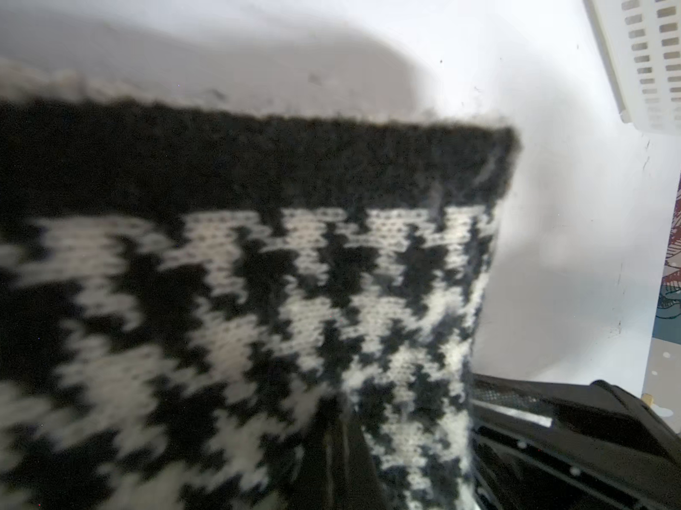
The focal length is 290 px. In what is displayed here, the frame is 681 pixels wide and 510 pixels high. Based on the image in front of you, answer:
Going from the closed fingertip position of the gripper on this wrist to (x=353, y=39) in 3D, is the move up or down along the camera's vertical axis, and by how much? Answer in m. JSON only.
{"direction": "up", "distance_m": 0.114}

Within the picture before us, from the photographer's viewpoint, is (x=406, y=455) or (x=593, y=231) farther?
(x=593, y=231)

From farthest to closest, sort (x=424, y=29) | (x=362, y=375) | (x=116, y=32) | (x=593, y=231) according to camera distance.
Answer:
(x=593, y=231) > (x=424, y=29) > (x=362, y=375) > (x=116, y=32)

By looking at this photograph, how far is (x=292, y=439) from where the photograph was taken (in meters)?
0.08

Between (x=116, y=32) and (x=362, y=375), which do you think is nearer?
(x=116, y=32)

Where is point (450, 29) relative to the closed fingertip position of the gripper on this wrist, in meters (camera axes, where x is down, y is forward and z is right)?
(-0.135, 0.020, 0.047)

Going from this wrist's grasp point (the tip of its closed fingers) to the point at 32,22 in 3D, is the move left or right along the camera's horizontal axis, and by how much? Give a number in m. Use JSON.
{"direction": "left", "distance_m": 0.057}

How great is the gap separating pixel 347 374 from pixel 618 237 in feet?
1.13

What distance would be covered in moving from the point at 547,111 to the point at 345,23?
0.15m

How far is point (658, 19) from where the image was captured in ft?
0.55

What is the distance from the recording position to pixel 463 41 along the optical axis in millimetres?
122

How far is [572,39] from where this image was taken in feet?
0.60

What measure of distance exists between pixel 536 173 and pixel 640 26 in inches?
4.16

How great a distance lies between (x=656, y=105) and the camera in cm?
21.8

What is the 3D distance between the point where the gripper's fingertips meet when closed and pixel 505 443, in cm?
8.4

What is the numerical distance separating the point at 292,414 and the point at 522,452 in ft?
0.35

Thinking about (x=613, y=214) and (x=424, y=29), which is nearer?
(x=424, y=29)

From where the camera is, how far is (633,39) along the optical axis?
18.5 cm

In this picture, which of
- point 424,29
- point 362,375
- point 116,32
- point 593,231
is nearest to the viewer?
point 116,32

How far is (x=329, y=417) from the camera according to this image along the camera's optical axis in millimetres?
83

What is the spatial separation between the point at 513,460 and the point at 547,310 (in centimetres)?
12.3

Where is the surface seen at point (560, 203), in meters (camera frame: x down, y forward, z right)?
(-0.034, 0.201, 0.151)

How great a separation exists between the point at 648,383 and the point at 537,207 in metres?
0.58

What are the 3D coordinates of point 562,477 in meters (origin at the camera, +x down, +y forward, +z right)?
(0.084, 0.119, 0.089)

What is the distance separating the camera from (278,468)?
0.08m

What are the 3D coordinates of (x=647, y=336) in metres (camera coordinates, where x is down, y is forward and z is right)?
(0.113, 0.436, 0.453)

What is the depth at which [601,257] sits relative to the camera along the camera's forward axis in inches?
10.53
